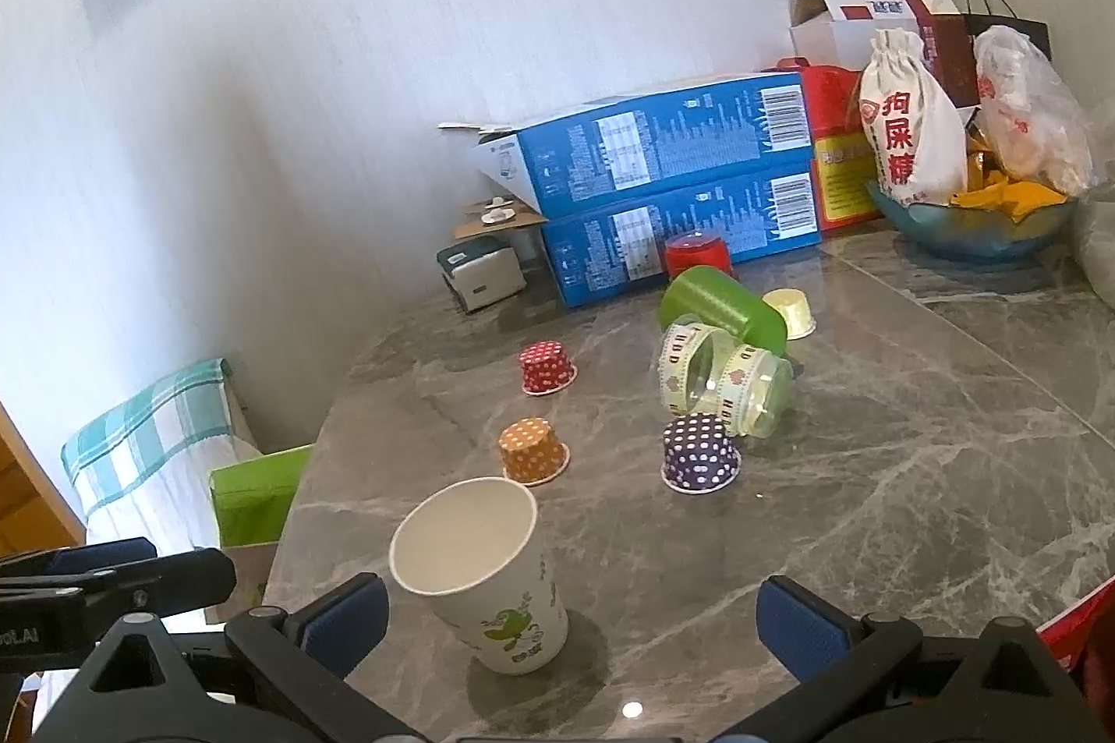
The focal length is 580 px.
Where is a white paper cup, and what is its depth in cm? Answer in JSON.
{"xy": [469, 553], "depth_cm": 27.8}
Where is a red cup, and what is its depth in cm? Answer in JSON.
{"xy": [695, 247], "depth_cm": 48.5}
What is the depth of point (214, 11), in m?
0.559
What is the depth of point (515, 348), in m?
0.589
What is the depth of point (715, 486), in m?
0.340
